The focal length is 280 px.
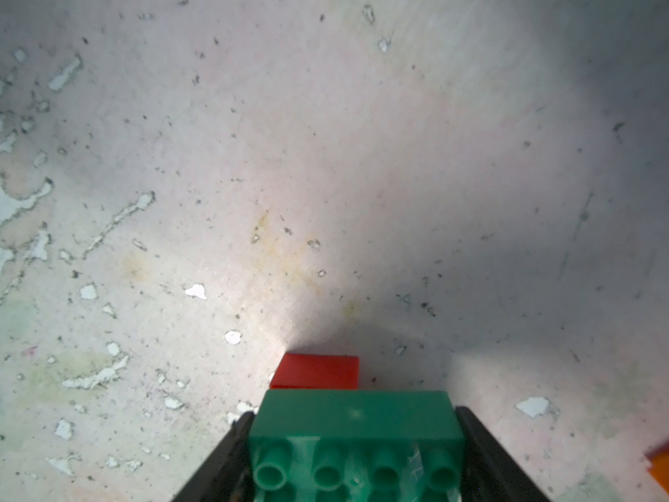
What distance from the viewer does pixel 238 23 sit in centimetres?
9.6

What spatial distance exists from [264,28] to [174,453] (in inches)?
7.01

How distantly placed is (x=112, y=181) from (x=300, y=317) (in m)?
0.088

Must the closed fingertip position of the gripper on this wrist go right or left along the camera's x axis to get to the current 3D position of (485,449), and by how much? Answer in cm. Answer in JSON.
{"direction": "right", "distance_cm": 3.4}

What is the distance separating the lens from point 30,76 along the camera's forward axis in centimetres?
11.0

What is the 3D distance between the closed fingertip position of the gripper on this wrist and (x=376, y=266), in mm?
51

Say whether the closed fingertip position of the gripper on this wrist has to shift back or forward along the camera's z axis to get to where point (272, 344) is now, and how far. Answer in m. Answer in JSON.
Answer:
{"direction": "forward", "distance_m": 0.028}

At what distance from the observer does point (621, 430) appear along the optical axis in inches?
4.31

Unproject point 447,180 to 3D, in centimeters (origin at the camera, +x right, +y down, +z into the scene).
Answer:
(4.0, -2.3, 9.8)

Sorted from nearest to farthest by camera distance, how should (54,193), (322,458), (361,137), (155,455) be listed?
(322,458) → (361,137) → (54,193) → (155,455)

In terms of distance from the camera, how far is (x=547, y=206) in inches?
3.75

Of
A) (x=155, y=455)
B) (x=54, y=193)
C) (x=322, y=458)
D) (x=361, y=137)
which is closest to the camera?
(x=322, y=458)

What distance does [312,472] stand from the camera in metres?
0.075

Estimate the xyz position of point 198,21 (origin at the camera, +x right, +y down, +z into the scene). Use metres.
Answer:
(-0.045, -0.071, 0.098)

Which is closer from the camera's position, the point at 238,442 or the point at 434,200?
the point at 238,442

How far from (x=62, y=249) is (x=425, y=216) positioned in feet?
0.491

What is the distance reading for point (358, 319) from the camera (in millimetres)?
113

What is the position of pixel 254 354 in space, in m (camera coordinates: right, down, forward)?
(-0.035, 0.042, 0.124)

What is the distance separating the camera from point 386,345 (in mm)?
114

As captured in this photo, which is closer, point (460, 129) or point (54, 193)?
point (460, 129)

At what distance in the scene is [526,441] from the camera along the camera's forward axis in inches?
4.57

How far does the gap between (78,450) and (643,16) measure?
11.16 inches

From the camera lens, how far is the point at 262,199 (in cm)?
10.8

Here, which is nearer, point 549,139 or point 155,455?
point 549,139

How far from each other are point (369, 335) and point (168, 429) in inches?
4.31

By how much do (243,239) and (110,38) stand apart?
0.253 feet

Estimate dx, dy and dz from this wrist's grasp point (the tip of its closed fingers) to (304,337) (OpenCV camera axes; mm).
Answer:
(-18, -19, 25)
